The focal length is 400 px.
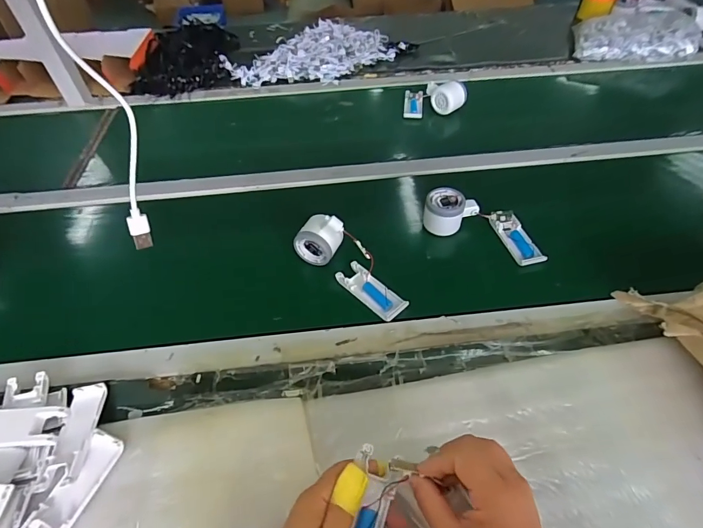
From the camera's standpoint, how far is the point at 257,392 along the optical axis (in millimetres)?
454

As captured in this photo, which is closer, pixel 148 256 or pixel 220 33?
pixel 148 256

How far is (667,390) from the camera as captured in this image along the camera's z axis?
1.426 feet

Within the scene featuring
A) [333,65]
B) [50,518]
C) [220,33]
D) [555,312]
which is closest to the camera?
[50,518]

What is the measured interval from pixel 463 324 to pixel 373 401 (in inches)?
6.09

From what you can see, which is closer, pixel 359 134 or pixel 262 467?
pixel 262 467

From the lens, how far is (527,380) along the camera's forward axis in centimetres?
44.8

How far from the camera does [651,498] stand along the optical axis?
37.5 cm

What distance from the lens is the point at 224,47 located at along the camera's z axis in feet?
3.585

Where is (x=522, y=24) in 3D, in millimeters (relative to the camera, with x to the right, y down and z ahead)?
(497, -696, 1146)

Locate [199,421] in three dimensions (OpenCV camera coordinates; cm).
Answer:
(-16.3, 16.9, 42.4)

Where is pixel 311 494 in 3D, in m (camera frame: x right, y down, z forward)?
(-0.031, 0.177, 0.303)

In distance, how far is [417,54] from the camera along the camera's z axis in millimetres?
1059

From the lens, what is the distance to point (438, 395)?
442 millimetres

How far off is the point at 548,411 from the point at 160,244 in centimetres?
73.2

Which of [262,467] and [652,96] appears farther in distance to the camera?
[652,96]

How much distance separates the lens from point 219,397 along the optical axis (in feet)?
1.476

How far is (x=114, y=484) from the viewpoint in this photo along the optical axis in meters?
0.388

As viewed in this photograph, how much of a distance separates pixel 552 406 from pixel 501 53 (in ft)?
3.185

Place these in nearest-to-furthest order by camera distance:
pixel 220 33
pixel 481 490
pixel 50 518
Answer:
1. pixel 481 490
2. pixel 50 518
3. pixel 220 33

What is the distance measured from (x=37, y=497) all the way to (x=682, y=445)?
64.2 cm

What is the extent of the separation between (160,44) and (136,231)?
0.977 m

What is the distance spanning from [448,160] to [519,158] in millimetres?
131
